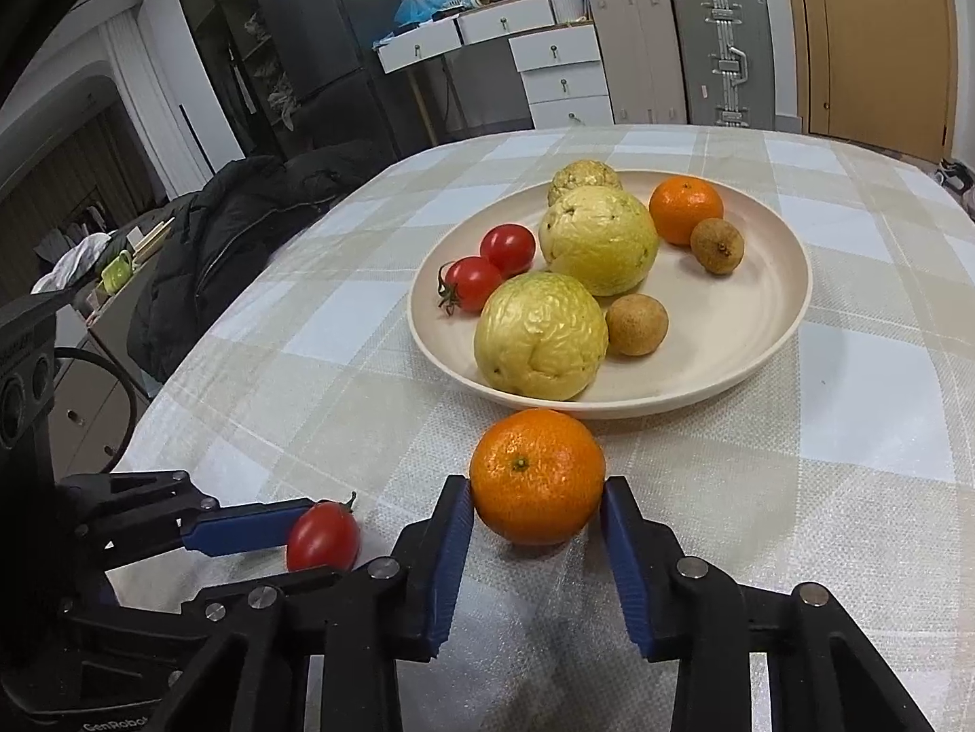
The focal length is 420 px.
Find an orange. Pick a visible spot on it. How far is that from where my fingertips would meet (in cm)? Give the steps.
Where the fingertips would meet: at (538, 501), depth ≈ 12.9 cm
Orange: at (536, 465), depth ≈ 11.8 cm
Forward = object depth - fingertip depth = 11.8 - 12.9 = -1.1 cm
Right of the fingertips ≈ -0.1 cm
Down from the fingertips ≈ -1.4 cm
Distance = √(forward² + right² + down²) = √((-1.1)² + (-0.1)² + (-1.4)²) = 1.8 cm
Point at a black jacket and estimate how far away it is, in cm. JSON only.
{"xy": [257, 201], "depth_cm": 64.3}
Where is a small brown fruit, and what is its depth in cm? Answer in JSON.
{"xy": [718, 244], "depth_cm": 19.2}
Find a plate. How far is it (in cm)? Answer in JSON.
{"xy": [728, 324], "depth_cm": 18.4}
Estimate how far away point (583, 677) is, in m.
0.10
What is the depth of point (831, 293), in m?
0.18
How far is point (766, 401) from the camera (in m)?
0.15
